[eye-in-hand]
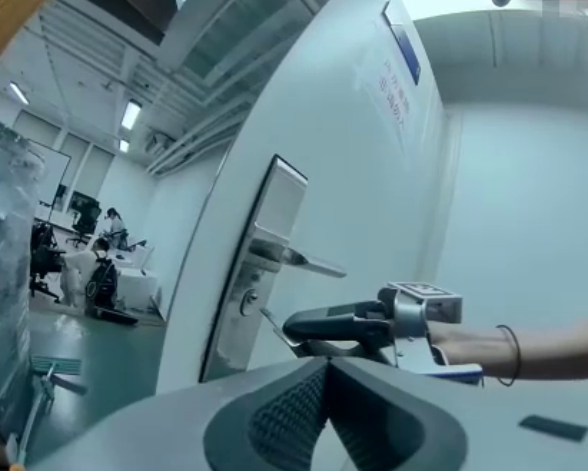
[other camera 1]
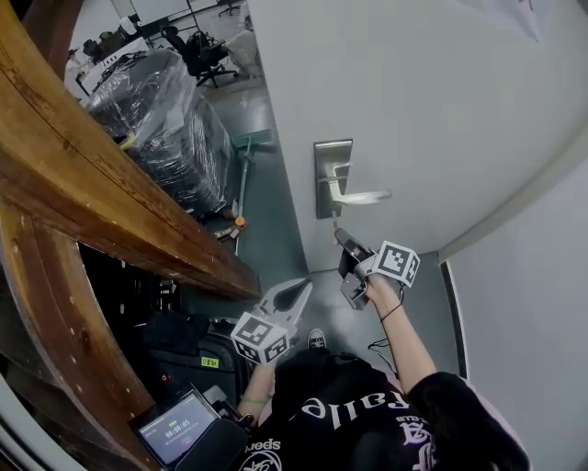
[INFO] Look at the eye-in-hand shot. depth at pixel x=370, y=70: 42.9 cm.
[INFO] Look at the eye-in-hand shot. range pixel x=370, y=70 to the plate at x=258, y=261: 50.2 cm.
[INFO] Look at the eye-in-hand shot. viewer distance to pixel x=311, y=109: 33.6 cm.
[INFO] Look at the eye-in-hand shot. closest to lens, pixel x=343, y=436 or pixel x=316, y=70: Pixel x=343, y=436.
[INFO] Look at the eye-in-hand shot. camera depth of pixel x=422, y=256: 82.1 cm.
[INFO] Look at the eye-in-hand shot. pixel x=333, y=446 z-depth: 50.7 cm.
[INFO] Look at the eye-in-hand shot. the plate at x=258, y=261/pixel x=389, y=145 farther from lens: Pixel x=389, y=145.
